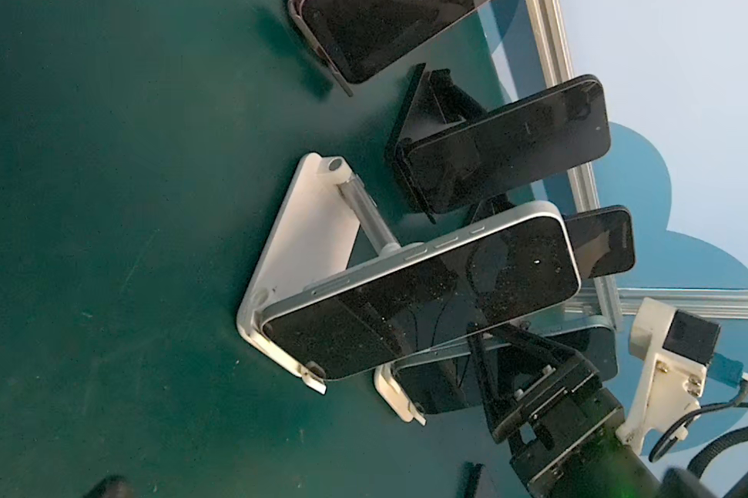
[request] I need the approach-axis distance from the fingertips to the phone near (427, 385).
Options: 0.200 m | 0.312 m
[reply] 0.200 m
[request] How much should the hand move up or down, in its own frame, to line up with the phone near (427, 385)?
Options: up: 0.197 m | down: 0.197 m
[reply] down: 0.197 m
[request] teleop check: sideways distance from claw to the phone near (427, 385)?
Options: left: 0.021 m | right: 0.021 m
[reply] right: 0.021 m
